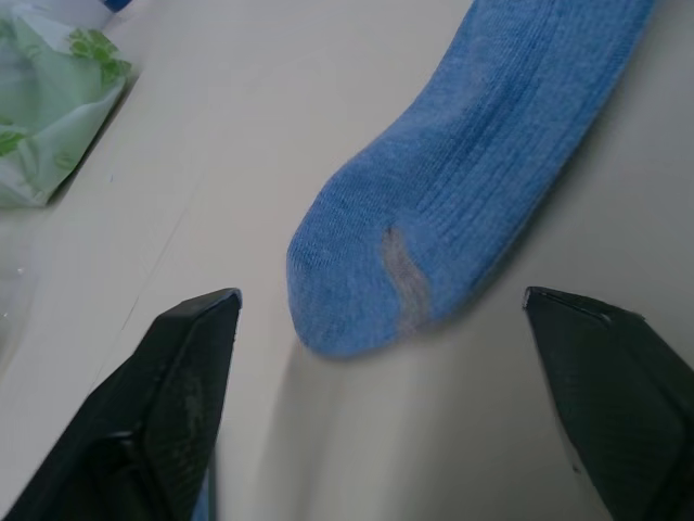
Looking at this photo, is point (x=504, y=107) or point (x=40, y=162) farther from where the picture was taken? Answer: point (x=40, y=162)
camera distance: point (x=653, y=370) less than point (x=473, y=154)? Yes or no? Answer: yes
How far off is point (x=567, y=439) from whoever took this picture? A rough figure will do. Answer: ~8 cm
